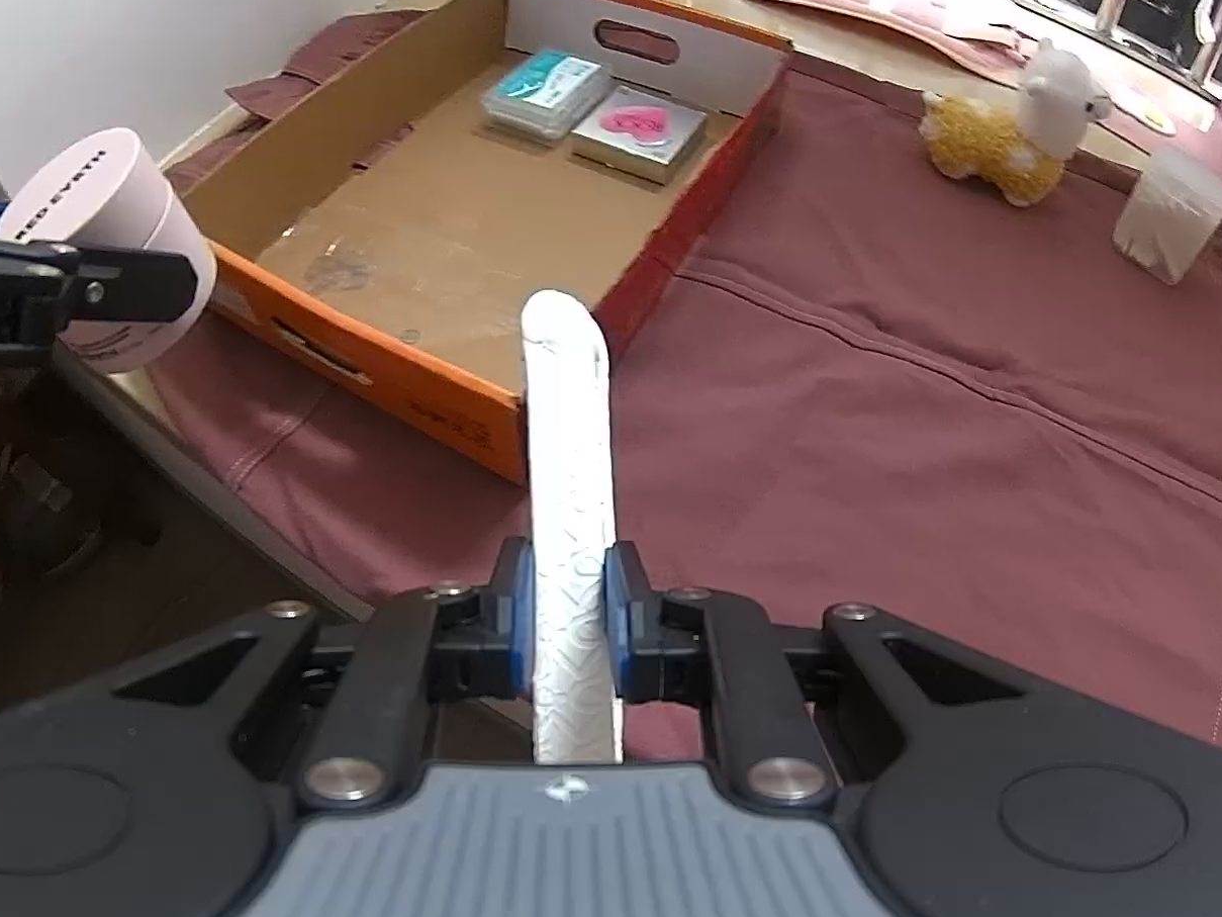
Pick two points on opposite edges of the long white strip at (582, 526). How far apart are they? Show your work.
Physical size ≈ 1.6 cm
Endpoints: (532, 528), (613, 526)
Size in pixels = √((613 − 532)² + (528 − 526)²) = 81 px
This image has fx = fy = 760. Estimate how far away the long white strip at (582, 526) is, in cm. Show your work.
Distance = focal length × physical size ÷ size in pixels = 760 × 1.6 ÷ 81 = 15.0 cm
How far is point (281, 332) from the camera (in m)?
0.35
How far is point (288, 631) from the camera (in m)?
0.08
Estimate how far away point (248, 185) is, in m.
0.39
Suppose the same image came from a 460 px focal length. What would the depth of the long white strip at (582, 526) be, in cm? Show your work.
Distance = focal length × physical size ÷ size in pixels = 460 × 1.6 ÷ 81 = 9.1 cm
